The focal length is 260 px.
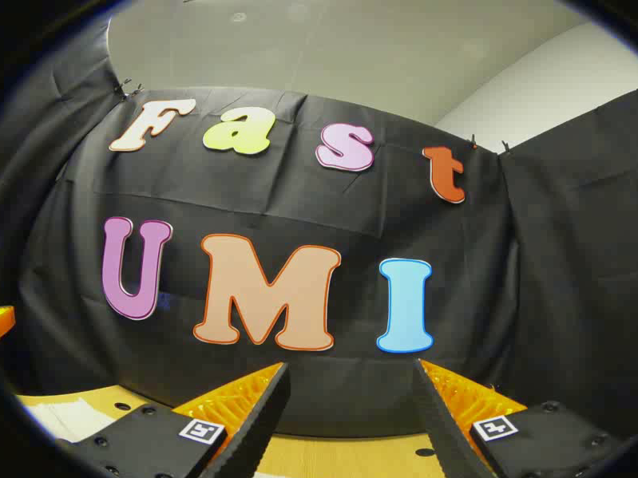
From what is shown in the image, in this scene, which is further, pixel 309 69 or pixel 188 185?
pixel 309 69

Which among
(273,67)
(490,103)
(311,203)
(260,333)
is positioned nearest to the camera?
(260,333)

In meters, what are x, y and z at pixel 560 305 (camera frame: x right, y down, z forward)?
(0.794, 0.238, 0.534)

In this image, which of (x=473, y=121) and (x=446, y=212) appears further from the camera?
(x=473, y=121)

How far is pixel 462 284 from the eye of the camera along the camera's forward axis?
69.1 cm

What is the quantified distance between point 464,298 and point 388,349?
0.312 meters

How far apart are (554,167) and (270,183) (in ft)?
3.554

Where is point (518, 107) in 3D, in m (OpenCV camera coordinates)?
(1.218, -1.006, 1.039)

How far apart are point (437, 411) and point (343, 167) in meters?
0.731

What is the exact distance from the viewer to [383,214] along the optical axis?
703 mm

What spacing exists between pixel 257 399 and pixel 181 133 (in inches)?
34.69

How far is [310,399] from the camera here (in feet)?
1.714

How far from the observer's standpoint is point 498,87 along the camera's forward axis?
4.031ft

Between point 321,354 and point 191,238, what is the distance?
0.464 m

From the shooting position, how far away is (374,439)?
0.498 m

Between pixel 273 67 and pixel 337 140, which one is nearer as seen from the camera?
pixel 337 140

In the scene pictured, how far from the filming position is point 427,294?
654mm

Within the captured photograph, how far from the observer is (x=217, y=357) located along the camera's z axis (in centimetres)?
54.7

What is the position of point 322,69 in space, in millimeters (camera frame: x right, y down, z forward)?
(-30, -1528, 1596)

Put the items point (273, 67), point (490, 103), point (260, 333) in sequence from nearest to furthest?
point (260, 333)
point (490, 103)
point (273, 67)

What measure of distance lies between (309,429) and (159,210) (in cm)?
77.8

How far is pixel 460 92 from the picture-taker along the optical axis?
1575 millimetres

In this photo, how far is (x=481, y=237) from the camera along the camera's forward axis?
0.771 metres
